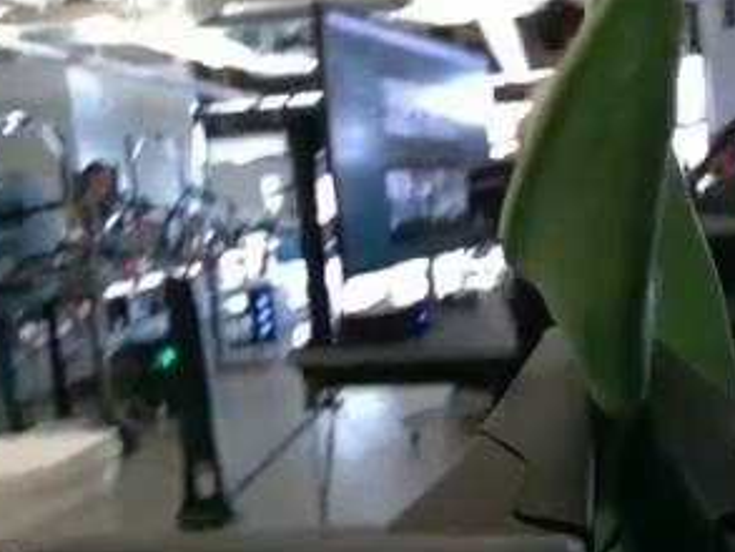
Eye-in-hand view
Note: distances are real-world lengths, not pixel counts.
straight-line distance the spot at <395, 186> to the spot at <282, 28> = 4.3 m
the spot at <136, 397>/the spot at <415, 214> farther from lens = the spot at <136, 397>
viewer distance to the spot at <282, 28> = 5.4 m
distance from camera to the spot at <214, 437> = 3.4 m
point-to-point distance the spot at <214, 437>–the spot at <415, 214> = 2.2 m
the spot at <417, 237> observed depth = 1.5 m
the spot at <176, 69> depth estimate = 5.4 m
camera depth of the spot at <395, 186> = 1.4 m
